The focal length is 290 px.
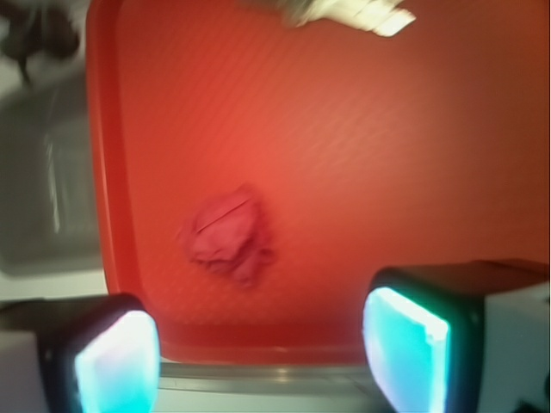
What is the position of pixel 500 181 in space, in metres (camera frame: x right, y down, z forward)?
(0.134, -0.017, 0.150)

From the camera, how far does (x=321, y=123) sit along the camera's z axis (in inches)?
6.87

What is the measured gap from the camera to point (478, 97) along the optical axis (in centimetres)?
15.3

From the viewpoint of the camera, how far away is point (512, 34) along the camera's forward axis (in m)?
0.15

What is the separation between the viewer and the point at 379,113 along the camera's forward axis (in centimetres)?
16.7

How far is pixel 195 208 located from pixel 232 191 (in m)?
0.03

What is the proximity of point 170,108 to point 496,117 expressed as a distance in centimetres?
20.6

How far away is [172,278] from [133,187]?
0.07 metres

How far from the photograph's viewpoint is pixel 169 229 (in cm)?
19.6

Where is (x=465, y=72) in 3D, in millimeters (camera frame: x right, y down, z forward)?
(119, -81, 155)

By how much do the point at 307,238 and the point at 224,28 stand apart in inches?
6.06

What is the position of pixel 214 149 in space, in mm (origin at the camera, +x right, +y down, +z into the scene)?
(-32, -41, 191)

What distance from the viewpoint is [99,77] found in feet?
0.67

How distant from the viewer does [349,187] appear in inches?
6.66

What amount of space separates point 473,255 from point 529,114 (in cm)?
8.8

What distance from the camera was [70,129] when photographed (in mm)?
235

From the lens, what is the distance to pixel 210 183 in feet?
0.62

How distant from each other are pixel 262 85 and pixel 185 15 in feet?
0.27
